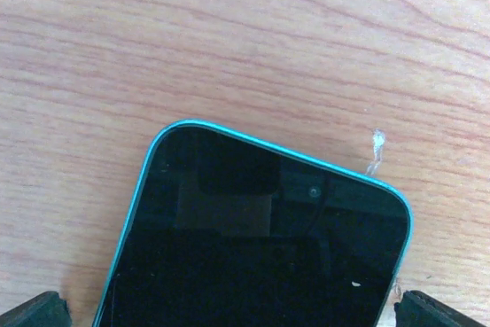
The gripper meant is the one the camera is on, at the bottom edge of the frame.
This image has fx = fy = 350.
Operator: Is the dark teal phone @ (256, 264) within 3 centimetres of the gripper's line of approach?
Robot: yes
